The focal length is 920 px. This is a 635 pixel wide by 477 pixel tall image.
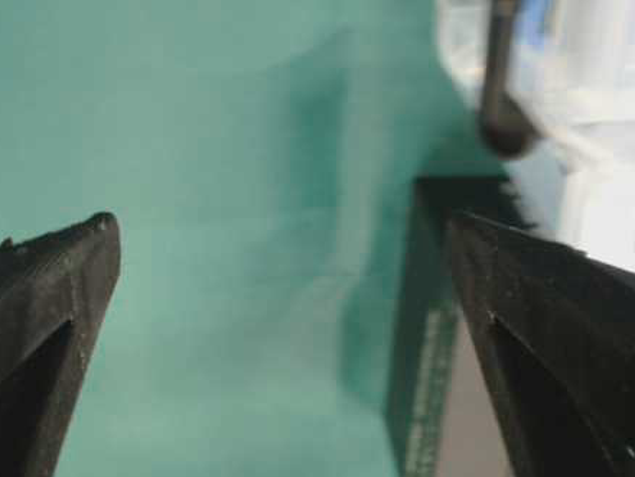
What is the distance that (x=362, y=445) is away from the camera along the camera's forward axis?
483 mm

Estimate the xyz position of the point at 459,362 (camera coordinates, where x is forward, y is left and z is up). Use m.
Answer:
(0.345, -0.053, -0.046)

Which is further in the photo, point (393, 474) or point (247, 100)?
point (393, 474)

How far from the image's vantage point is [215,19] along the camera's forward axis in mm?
346

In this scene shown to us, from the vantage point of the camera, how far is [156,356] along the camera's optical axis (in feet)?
1.410

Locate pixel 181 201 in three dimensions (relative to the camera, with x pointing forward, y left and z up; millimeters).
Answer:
(386, 58, 15)

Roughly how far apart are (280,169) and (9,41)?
12.0 cm

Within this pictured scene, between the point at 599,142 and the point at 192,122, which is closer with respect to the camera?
the point at 599,142

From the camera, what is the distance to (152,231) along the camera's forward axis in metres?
0.392

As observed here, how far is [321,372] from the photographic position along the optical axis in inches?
17.78

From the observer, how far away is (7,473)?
0.127m

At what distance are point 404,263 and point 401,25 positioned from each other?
4.45 inches

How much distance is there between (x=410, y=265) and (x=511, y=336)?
27.0 centimetres

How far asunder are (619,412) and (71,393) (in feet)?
0.276

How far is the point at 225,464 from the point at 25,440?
0.355m

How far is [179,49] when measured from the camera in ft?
1.147

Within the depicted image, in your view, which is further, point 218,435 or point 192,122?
point 218,435

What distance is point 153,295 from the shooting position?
0.411 meters

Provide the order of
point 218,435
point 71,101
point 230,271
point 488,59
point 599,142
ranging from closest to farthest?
point 599,142 < point 488,59 < point 71,101 < point 230,271 < point 218,435

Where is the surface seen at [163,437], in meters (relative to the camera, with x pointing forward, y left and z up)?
(0.458, 0.076, -0.098)

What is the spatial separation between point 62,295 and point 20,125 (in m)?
0.238

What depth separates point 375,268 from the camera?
1.389ft

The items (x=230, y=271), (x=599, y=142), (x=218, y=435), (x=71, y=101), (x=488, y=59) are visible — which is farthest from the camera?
(x=218, y=435)
